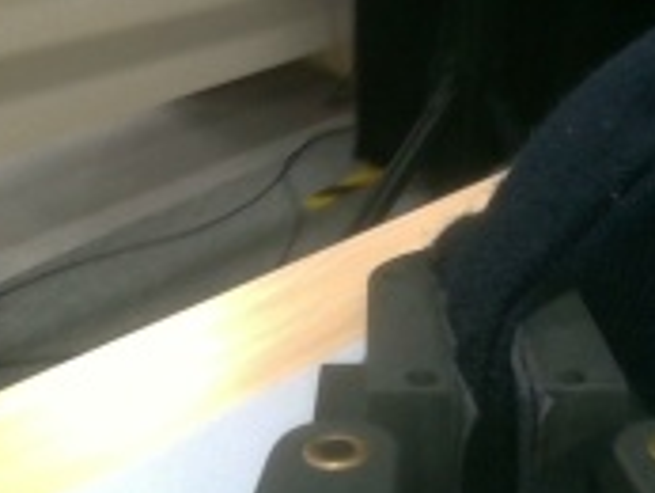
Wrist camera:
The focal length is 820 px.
<question>How far is pixel [486, 305] beyond pixel [361, 468] as seen from the camera in cm?</question>
<answer>4.0</answer>
<question>Determine whether pixel [168, 13] or pixel [221, 403] is closer to the camera.</question>
<answer>pixel [221, 403]</answer>
<question>Using depth, how far is pixel [221, 403] from pixel [168, 13] in cm?</question>
<answer>130.6</answer>
<question>Could you estimate how far pixel [274, 39] is from the camera in cm?</question>
<answer>179.8</answer>
<question>So how far away from us is pixel [478, 104] in this picture in cm?</question>
<answer>160.2</answer>
<question>Next, the distance between pixel [361, 309] and pixel [274, 39]. Report lengths in cm.</question>
<answer>139.1</answer>
<question>does pixel [361, 309] exceed 100 cm in distance from the camera
(yes/no)</question>
<answer>No.</answer>
